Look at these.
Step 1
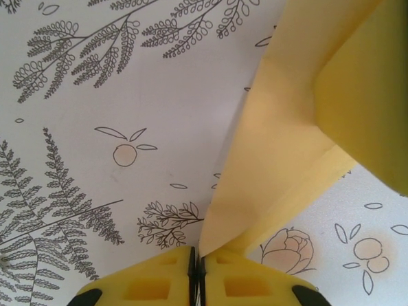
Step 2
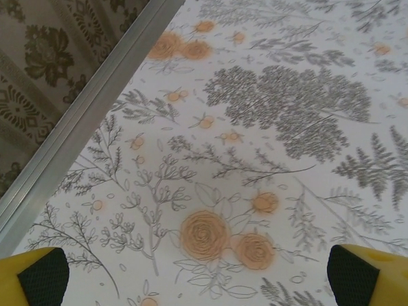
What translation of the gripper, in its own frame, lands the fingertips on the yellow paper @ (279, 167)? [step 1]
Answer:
26 mm to the right, 33 mm up, 6 mm forward
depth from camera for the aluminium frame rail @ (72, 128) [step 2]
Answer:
about 277 mm
